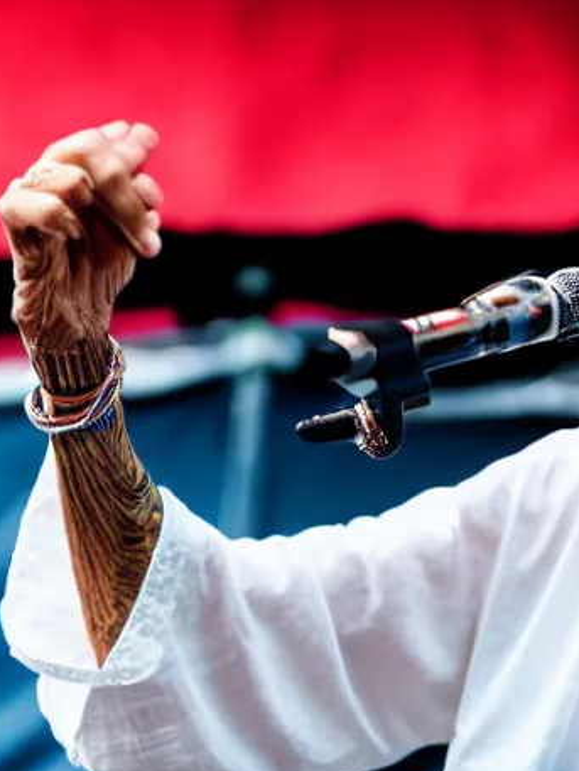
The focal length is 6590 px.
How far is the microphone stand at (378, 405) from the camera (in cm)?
379.1
